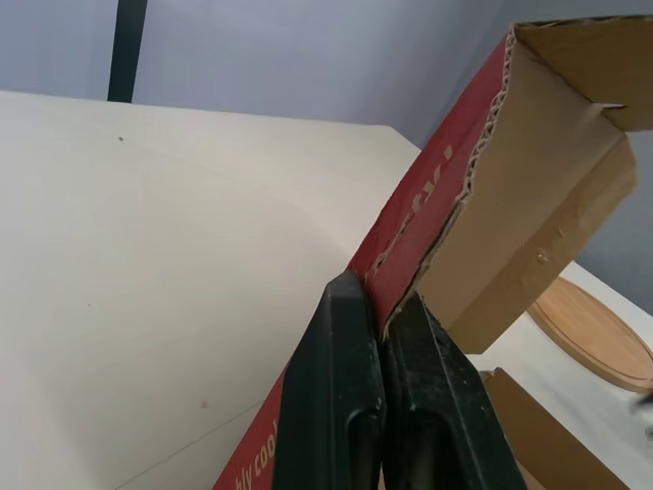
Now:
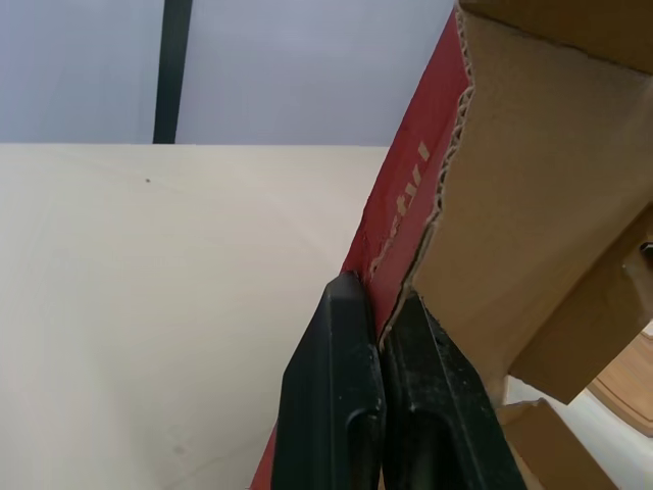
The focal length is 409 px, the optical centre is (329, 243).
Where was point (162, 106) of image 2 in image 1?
[119, 62]
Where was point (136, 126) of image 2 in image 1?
[88, 81]
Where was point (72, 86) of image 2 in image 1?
[16, 27]
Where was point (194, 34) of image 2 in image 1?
out of view
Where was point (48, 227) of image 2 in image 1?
[16, 173]
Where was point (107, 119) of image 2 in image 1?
[56, 71]
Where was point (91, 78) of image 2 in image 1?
[39, 20]
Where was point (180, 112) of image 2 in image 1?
[137, 71]
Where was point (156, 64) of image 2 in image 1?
[114, 15]
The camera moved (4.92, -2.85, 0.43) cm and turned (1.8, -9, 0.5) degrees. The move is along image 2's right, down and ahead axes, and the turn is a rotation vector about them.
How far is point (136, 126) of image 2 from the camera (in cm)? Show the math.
Same point in image 1: (88, 81)
Lens distortion: small
With the camera's turn undone = (88, 81) rotated by (-1.8, 9, -0.5) degrees = (169, 109)
Parallax in x = 169 - 136 = 33 px
Pixels from centre = 169 - 329 = -160 px
Depth = (focal length * move right - pixels from centre * move ahead) / parallax = (409 * 4.92 - (-160) * 0.43) / 33 = (2012.28 - (-68.8)) / 33 = 2081.08 / 33 = 63.1 cm
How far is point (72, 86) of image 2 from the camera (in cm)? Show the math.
Same point in image 1: (16, 27)
Lens distortion: small
With the camera's turn undone = (16, 27) rotated by (-1.8, 9, -0.5) degrees = (110, 65)
Parallax in x = 110 - 72 = 38 px
Pixels from centre = 110 - 329 = -219 px
Depth = (focal length * move right - pixels from centre * move ahead) / parallax = (409 * 4.92 - (-219) * 0.43) / 38 = (2012.28 - (-94.17)) / 38 = 2106.45 / 38 = 55.4 cm
